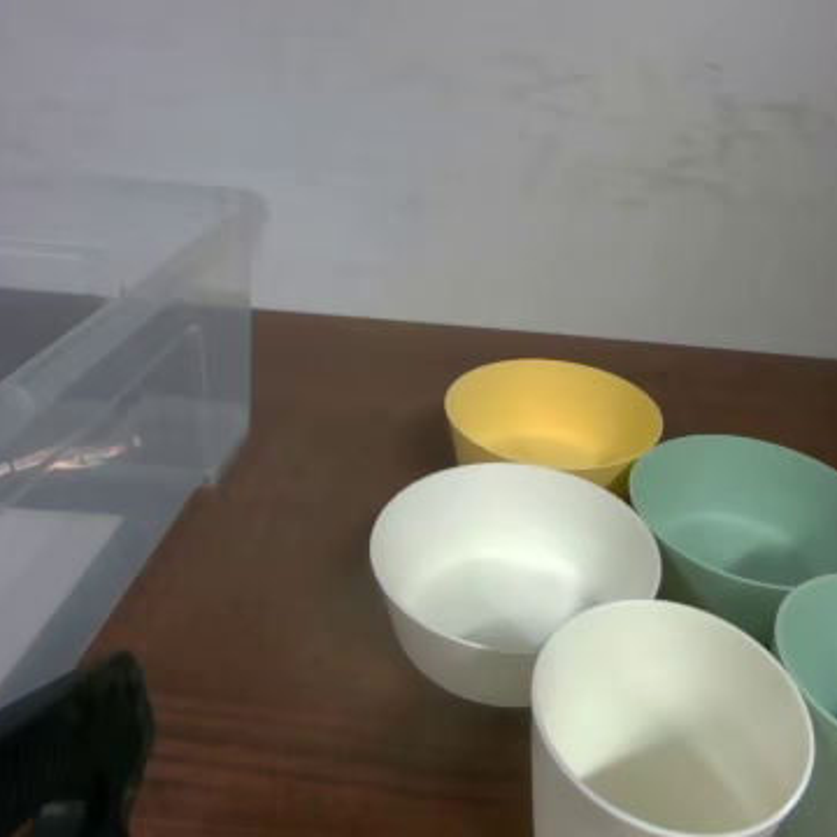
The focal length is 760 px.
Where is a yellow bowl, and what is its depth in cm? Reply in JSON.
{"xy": [552, 415], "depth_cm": 47.2}
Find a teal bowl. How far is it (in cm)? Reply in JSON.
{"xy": [763, 521], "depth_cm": 40.6}
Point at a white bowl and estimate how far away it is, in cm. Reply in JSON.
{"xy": [510, 545], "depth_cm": 36.5}
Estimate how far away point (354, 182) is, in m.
0.568
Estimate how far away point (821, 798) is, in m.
0.209
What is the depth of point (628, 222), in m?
0.574
